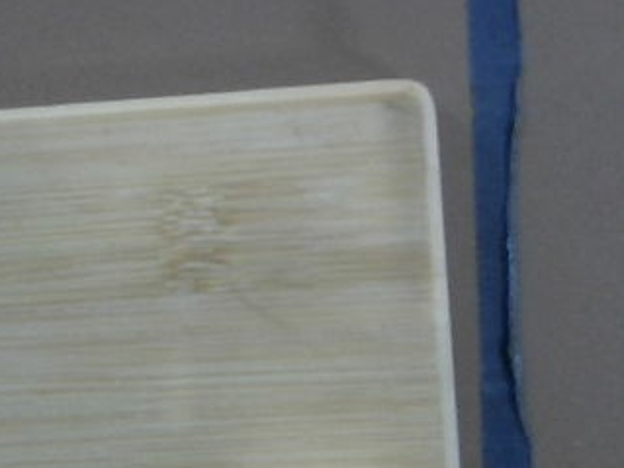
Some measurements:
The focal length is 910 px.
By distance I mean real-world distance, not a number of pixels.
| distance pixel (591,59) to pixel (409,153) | 4 centimetres |
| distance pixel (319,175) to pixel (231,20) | 4 centimetres |
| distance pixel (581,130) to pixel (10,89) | 11 centimetres |
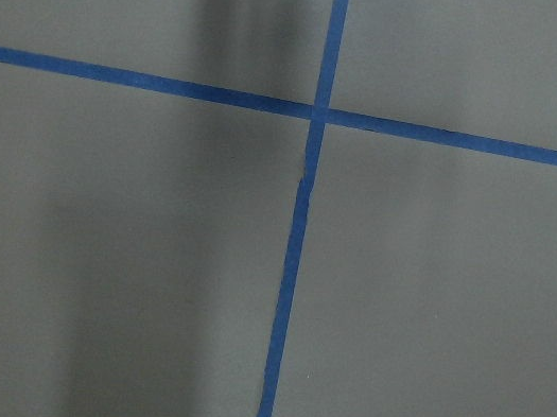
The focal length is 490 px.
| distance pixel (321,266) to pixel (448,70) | 16 centimetres |
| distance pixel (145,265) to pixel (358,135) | 17 centimetres |
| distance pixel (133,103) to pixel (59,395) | 20 centimetres |
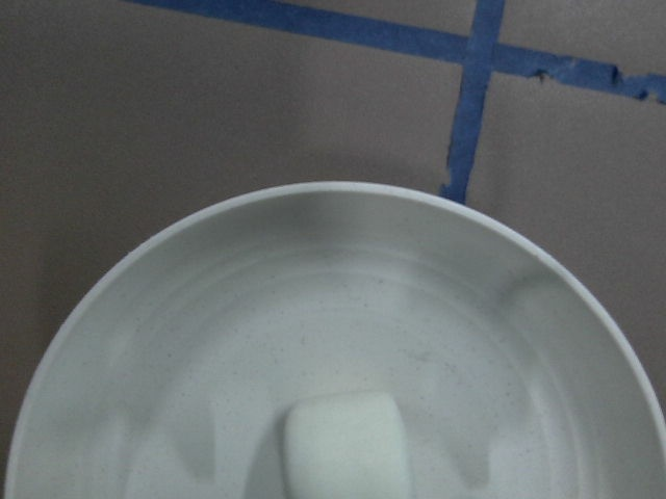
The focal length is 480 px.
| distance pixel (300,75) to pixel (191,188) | 6 centimetres |
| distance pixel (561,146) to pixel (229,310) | 13 centimetres |
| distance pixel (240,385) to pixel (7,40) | 15 centimetres |
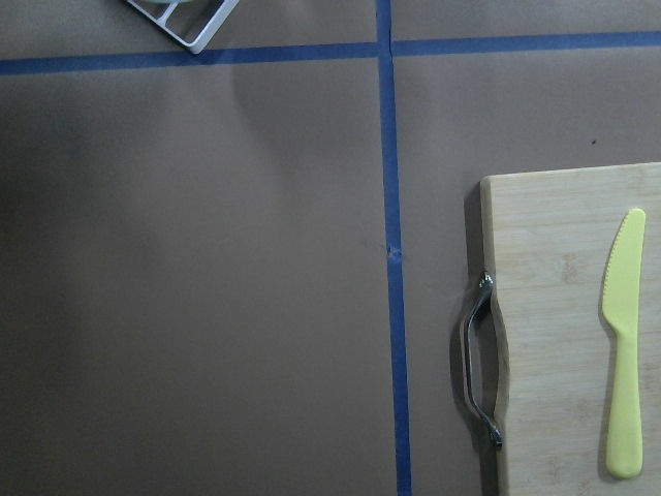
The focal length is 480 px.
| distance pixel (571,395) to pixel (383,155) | 19 centimetres |
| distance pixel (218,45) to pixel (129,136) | 8 centimetres |
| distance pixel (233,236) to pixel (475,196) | 16 centimetres |
